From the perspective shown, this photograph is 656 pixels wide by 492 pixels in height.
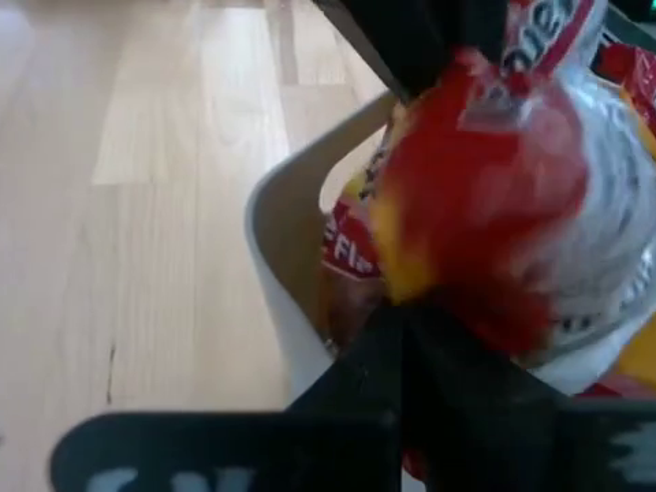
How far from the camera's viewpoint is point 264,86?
0.253m

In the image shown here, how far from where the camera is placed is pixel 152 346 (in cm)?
15.5

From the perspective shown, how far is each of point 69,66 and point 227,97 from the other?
89 millimetres

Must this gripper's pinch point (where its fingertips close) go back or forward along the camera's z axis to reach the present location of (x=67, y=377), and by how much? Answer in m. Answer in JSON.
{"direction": "forward", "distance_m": 0.039}

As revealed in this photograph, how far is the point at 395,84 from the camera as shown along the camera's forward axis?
0.299 feet

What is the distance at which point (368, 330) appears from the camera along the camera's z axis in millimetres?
83

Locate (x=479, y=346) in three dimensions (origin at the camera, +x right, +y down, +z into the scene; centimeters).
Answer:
(2.6, 1.7, 7.5)

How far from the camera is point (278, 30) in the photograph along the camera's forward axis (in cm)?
29.3

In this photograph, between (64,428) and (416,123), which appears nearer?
(416,123)

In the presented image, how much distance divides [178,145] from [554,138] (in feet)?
0.599

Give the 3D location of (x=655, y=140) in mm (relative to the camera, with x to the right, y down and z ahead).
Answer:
(96, -31, 123)

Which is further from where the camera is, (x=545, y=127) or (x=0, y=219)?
(x=0, y=219)

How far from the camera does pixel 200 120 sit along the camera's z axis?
9.07 inches

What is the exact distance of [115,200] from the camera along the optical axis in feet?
0.637

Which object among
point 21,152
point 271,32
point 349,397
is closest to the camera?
point 349,397

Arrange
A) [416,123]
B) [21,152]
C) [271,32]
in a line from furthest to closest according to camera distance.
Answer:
[271,32] → [21,152] → [416,123]

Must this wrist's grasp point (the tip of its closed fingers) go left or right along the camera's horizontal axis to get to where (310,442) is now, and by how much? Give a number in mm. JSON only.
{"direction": "left", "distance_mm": 19}

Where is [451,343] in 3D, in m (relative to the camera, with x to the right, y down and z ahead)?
(0.021, 0.017, 0.076)

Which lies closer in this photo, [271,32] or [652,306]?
[652,306]

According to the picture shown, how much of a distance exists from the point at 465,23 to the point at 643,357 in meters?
0.092

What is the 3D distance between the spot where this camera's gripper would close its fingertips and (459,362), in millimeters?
40

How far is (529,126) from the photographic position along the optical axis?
0.078 metres

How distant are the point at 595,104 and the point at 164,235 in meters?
0.157

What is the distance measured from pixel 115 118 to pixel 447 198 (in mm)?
200

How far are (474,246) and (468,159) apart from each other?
16 millimetres

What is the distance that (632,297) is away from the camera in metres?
0.093

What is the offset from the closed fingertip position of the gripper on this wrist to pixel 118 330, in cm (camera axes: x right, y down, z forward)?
(-9.0, 1.1, 5.0)
